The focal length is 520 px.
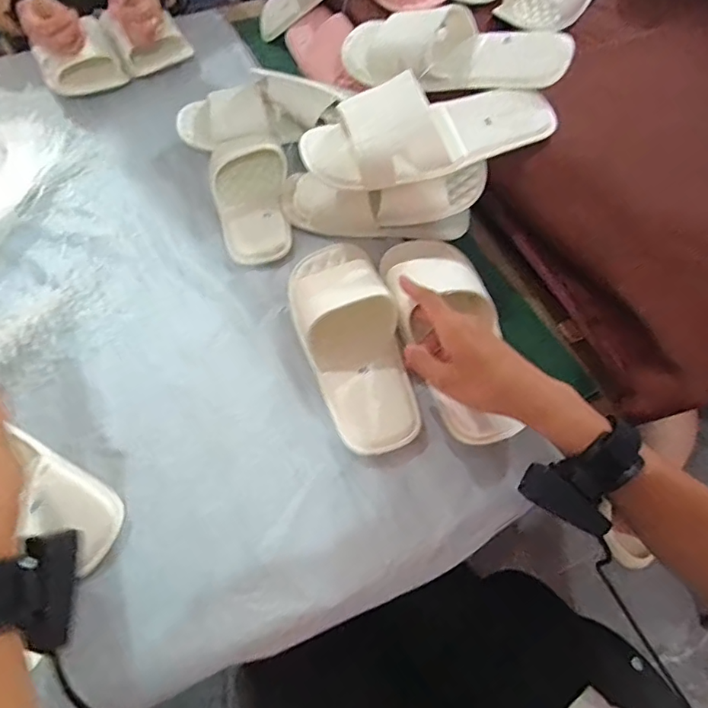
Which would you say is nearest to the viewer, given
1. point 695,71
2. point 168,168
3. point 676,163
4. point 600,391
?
point 600,391

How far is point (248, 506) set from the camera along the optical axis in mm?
467

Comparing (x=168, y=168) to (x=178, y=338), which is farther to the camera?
(x=168, y=168)

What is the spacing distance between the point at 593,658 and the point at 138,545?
0.54 metres

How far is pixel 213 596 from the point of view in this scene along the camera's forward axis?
43.3cm

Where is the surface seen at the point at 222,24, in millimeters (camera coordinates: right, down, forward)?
(-227, -570, 886)

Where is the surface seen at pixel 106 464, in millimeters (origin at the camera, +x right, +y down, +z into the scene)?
(-229, 102, 481)

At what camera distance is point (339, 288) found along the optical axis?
555 mm

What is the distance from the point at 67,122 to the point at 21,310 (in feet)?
1.13

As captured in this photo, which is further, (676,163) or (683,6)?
(676,163)

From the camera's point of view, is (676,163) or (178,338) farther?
(676,163)

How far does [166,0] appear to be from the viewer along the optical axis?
0.83m

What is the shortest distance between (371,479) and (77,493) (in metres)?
0.26

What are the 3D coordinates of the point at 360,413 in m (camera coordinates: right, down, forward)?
(0.006, 0.057, 0.497)

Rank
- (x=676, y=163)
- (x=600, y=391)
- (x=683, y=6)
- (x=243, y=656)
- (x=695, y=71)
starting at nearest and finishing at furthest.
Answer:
(x=243, y=656) → (x=600, y=391) → (x=683, y=6) → (x=695, y=71) → (x=676, y=163)

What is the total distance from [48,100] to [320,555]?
764mm

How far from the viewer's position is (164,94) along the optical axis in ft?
2.57

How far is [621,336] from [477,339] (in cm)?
14.8

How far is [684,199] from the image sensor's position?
1.07m

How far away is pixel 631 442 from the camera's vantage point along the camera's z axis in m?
0.40

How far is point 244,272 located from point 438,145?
0.844 ft

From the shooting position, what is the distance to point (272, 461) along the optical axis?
1.602 ft

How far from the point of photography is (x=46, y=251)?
0.62 metres
